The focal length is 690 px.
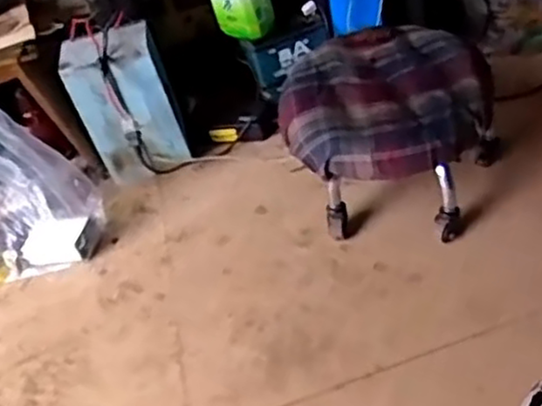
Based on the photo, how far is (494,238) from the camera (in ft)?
3.56

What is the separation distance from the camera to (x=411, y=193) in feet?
3.85

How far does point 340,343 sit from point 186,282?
0.981ft

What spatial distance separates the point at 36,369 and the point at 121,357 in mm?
126

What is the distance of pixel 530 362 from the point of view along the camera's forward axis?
0.92 m

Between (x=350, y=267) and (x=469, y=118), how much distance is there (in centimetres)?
30.6

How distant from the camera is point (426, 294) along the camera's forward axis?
104.4 centimetres

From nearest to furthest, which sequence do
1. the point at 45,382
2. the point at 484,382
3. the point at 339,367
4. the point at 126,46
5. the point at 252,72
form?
the point at 484,382 < the point at 339,367 < the point at 45,382 < the point at 126,46 < the point at 252,72

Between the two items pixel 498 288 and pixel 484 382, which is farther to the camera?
pixel 498 288

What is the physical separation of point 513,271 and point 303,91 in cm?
43.4

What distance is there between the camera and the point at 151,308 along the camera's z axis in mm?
1167

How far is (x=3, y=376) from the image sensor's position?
1.13 metres

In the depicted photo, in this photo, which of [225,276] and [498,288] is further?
[225,276]

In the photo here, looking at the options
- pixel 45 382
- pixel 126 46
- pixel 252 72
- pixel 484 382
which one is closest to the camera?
pixel 484 382

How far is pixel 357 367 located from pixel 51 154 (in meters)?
0.61

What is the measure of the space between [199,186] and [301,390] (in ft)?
1.63

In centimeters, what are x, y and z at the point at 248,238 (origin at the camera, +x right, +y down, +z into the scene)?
(-3.4, 5.9, 123.0)

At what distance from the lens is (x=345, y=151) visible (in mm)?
1010

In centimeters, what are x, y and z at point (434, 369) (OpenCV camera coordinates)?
(22.1, 22.4, 93.2)

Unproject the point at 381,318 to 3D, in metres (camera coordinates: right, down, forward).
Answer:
(0.167, 0.171, 1.038)

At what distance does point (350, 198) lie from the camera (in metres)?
1.19

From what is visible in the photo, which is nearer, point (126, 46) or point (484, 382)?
point (484, 382)

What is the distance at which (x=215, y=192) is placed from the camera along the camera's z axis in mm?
1327
